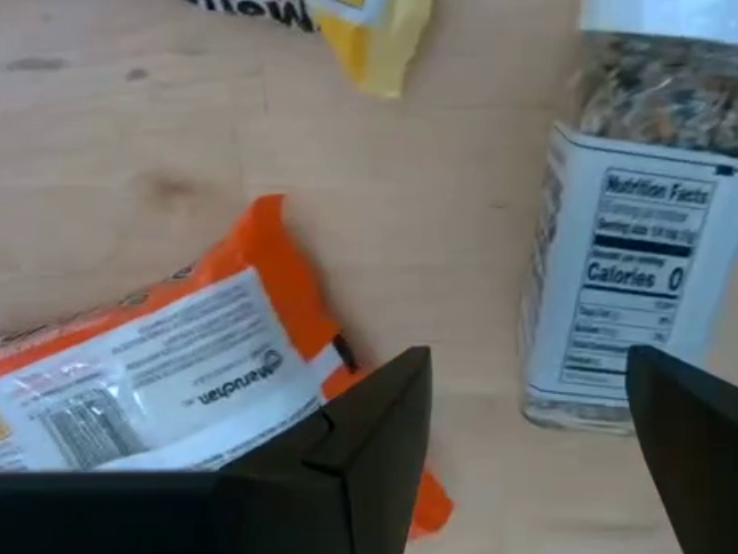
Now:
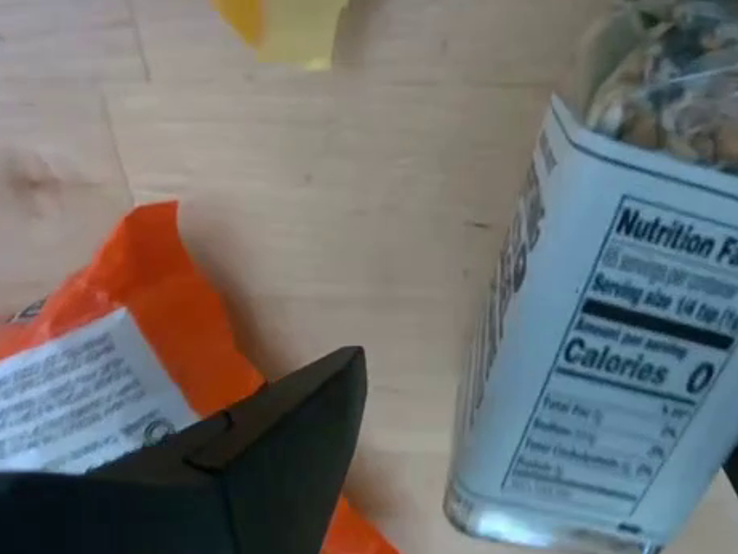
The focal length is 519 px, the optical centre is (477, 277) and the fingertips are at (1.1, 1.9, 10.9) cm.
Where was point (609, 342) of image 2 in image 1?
[614, 262]
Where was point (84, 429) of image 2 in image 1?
[225, 352]
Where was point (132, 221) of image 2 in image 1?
[254, 207]
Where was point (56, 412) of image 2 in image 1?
[208, 339]
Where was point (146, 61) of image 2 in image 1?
[266, 98]
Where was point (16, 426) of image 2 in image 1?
[179, 350]
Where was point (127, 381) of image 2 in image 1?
[254, 319]
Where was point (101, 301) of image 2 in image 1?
[238, 260]
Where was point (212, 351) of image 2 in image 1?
[304, 304]
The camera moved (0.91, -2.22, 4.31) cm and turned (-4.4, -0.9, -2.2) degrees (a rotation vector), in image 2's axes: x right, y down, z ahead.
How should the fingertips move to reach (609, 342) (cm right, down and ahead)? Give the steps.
Same point in image 1: (614, 262)
Lens distortion: small
Corrected for the turn = (614, 262) rotated by (4.4, 0.9, 2.2) degrees = (625, 227)
Parallax in y = 227 - 342 = -115 px
Pixels from centre = 227 - 277 = -50 px
Depth = (focal length · move down - pixels from centre · move ahead) / parallax = (519 · (-2.22) - (-50) · 4.31) / (-115) = (-1152.18 - (-215.5)) / (-115) = -936.68 / (-115) = 8.1 cm
Right of the camera = (x - centre x) · depth / focal length = (609 - 477) · 8.1 / 519 = 2.1 cm
Down from the camera = (y - centre y) · depth / focal length = (342 - 277) · 8.1 / 519 = 1.0 cm
From the fingertips = (right, down, depth) - fingertips = (2.1, 1.0, 8.1) - (1.1, 1.9, 10.9) = (1.0, -0.9, -2.8) cm
Between the fingers? maybe
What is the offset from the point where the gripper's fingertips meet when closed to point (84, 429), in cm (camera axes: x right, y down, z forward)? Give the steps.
Same point in image 1: (225, 352)
Lens distortion: small
Corrected for the turn = (225, 352) rotated by (4.4, 0.9, 2.2) degrees = (235, 302)
Parallax in x = 235 - 84 = 151 px
Pixels from centre = 235 - 477 = -242 px
Depth = (focal length · move right - pixels from centre · move ahead) / parallax = (519 · 0.91 - (-242) · 4.31) / 151 = (472.29 - (-1043.02)) / 151 = 1515.31 / 151 = 10.0 cm
Right of the camera = (x - centre x) · depth / focal length = (84 - 477) · 10.0 / 519 = -7.6 cm
Down from the camera = (y - centre y) · depth / focal length = (429 - 277) · 10.0 / 519 = 2.9 cm
From the fingertips = (right, down, depth) - fingertips = (-7.6, 2.9, 10.0) - (1.1, 1.9, 10.9) = (-8.7, 1.0, -0.9) cm
Between the fingers? no
